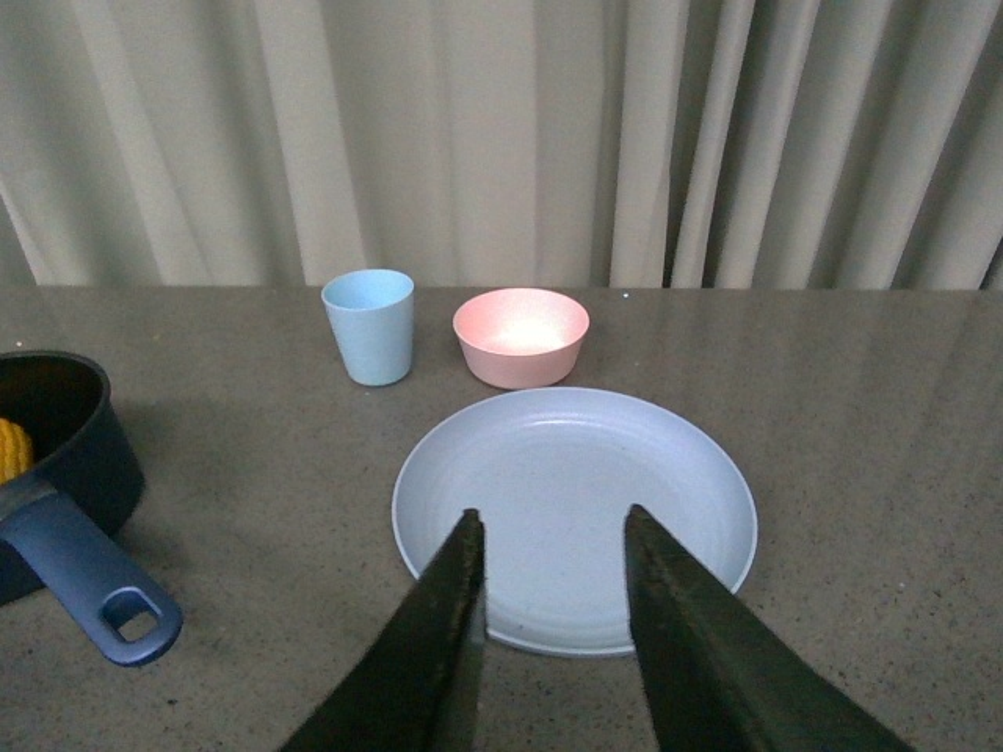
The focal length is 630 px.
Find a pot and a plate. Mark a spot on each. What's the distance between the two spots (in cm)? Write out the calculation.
Pot: at (82, 442), depth ≈ 37.5 cm
Plate: at (555, 461), depth ≈ 45.5 cm
Difference in the image plane ≈ 29.4 cm
Depth difference = 45.5 - 37.5 = 8.0 cm
Total distance = √(difference in the image plane² + depth difference²) = √(29.4² + 8.0²) = 30.5 cm
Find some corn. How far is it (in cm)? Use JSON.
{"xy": [16, 442], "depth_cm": 43.0}
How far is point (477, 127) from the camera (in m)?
0.623
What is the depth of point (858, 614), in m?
0.351
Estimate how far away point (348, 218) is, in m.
0.689
